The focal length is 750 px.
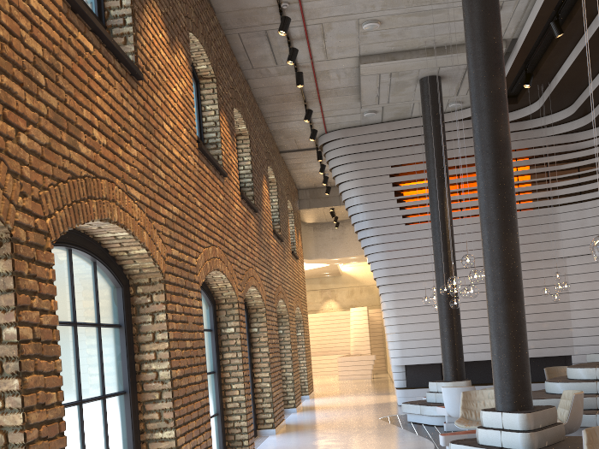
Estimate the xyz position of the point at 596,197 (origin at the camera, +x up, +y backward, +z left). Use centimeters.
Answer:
(51, -1510, -582)

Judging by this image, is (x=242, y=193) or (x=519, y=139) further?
(x=519, y=139)

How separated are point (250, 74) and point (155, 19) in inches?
234

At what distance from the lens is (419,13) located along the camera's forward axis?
37.2 feet

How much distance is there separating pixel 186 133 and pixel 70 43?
3.18m

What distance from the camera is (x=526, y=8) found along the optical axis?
11.5m

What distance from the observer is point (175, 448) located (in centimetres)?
635

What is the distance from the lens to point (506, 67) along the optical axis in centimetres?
1368

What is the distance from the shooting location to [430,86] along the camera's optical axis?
13.5m

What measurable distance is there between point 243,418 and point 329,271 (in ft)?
80.4

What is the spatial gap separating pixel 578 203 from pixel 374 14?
6.58 m

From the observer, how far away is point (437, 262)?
43.1 ft

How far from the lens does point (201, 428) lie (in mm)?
7327

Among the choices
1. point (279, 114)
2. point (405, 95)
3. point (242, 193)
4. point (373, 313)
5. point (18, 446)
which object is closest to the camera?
point (18, 446)

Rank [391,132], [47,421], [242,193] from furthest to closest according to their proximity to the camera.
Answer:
1. [391,132]
2. [242,193]
3. [47,421]

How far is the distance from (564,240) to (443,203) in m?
3.66

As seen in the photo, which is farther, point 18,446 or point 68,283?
point 68,283

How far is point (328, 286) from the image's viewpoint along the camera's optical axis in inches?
1464

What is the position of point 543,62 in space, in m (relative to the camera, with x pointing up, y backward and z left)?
(2.69, -13.28, -4.11)

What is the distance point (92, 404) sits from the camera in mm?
5539

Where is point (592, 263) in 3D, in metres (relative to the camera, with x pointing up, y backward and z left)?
(-0.79, -15.08, -5.80)

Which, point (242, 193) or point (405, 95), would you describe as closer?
point (242, 193)

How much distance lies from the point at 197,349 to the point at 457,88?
28.6 ft
